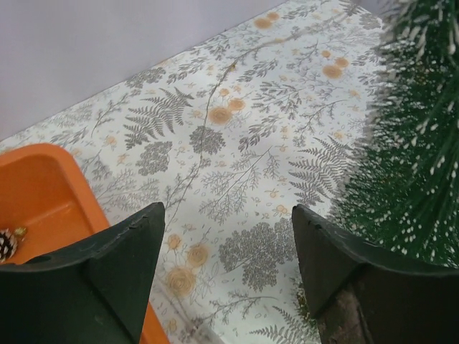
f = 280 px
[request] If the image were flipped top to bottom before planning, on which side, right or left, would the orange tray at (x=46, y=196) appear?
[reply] left
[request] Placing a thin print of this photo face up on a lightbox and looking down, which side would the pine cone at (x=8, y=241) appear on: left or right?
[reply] left
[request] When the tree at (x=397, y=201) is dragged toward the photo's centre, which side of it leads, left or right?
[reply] left
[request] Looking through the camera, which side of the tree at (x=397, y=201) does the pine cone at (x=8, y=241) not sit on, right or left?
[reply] right
